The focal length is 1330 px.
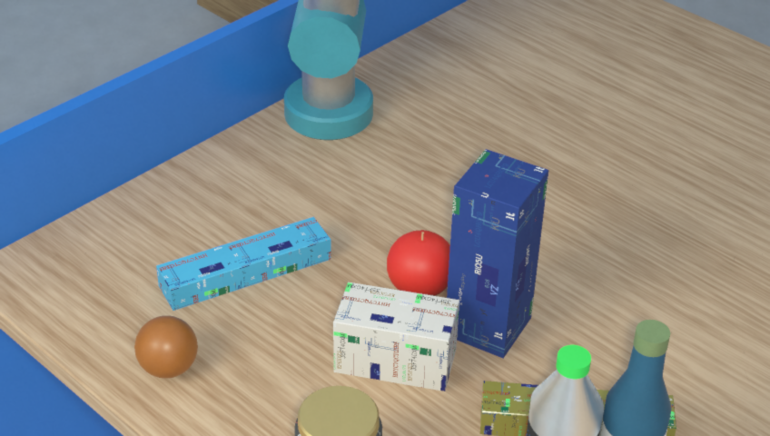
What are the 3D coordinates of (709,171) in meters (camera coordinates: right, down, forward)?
(0.423, -0.061, 1.735)

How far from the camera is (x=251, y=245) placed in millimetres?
1551

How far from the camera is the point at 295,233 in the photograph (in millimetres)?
1569

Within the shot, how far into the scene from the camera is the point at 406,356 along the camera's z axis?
1401 mm

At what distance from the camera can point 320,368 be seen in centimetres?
144.5

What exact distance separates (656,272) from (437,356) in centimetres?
33.6

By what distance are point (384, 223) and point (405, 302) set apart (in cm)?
23.7

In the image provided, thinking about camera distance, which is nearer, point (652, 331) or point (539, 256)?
point (652, 331)

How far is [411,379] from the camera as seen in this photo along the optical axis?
142.0 cm

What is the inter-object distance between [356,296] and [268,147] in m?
0.398

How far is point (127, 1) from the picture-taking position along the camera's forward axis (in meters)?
3.545

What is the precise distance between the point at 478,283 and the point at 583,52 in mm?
655

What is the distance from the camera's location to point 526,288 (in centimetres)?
145.0

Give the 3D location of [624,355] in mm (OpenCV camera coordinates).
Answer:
(264, 152, 1469)

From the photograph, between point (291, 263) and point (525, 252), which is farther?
point (291, 263)

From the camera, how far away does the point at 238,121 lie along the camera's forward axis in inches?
71.04

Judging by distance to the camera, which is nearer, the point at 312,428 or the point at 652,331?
the point at 652,331
